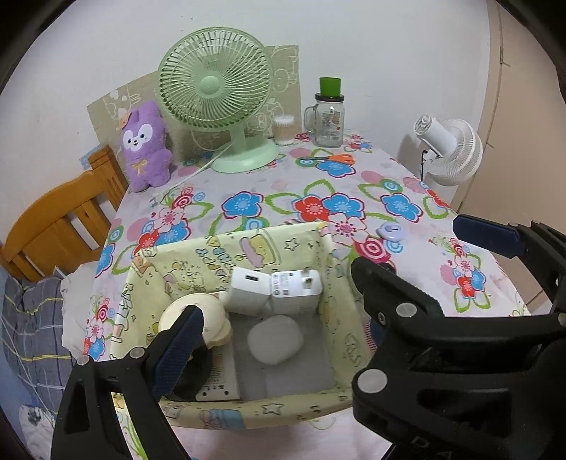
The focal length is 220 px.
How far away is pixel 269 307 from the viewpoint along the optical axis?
0.721ft

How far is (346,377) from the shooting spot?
143 millimetres

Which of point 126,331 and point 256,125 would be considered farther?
point 256,125

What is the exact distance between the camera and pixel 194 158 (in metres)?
0.55

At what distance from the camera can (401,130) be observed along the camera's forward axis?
2.264 feet

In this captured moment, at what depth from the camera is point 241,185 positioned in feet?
1.40

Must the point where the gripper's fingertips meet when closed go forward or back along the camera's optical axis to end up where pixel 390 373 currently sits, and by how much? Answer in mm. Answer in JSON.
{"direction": "back", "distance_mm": 84}

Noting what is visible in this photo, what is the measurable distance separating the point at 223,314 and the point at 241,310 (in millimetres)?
24

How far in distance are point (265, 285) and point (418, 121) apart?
0.80 m

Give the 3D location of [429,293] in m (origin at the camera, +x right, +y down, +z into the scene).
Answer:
(0.196, 0.062, 0.243)

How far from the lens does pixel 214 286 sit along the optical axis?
0.23m

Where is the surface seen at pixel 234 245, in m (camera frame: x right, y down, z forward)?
(-0.047, -0.002, 0.201)

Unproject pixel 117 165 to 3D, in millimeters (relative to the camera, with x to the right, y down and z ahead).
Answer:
(-487, -239, 461)

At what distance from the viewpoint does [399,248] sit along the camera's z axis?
0.969ft

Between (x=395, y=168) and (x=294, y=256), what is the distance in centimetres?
39.9

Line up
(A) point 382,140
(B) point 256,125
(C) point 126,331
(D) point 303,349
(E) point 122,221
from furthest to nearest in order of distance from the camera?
(A) point 382,140 > (B) point 256,125 > (E) point 122,221 > (D) point 303,349 > (C) point 126,331

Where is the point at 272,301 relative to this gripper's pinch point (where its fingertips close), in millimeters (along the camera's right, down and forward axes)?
(-11, 16, 71)

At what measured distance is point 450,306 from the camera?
0.23 meters

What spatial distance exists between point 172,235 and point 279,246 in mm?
238

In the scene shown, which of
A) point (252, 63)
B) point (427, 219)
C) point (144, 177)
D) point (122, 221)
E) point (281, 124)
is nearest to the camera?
point (252, 63)

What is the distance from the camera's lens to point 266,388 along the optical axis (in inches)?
7.22

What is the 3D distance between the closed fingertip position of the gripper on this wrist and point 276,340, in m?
0.09

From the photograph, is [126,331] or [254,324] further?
[254,324]

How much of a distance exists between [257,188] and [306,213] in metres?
0.12

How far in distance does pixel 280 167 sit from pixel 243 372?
40.6 cm

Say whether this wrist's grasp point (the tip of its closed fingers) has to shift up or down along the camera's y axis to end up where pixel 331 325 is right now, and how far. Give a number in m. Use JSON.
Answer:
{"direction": "down", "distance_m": 0.033}
